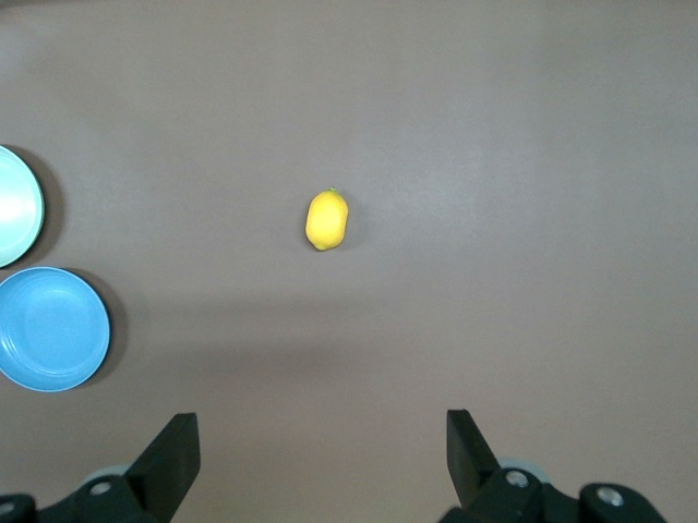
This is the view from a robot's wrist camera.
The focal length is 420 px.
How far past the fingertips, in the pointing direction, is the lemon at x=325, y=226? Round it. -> That'd be 44 centimeters.
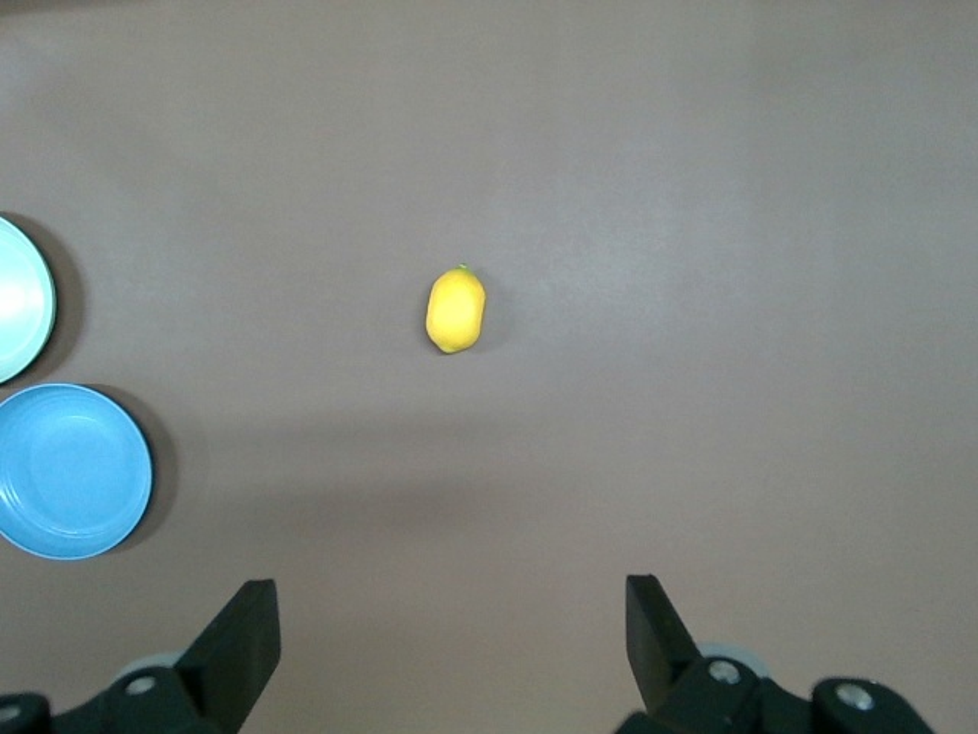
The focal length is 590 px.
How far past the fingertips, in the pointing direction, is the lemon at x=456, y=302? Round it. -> That'd be 43 centimeters.
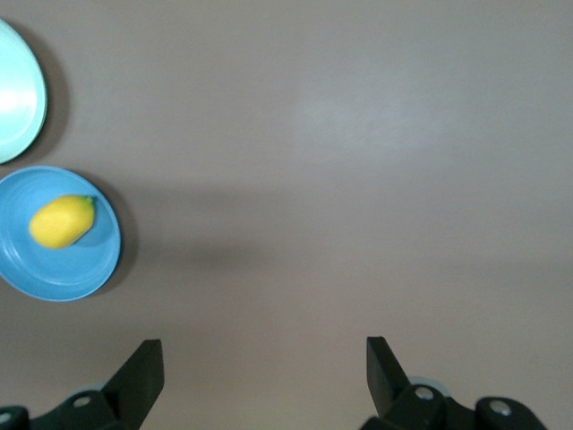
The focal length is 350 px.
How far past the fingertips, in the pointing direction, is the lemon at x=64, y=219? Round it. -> That'd be 29 centimeters.
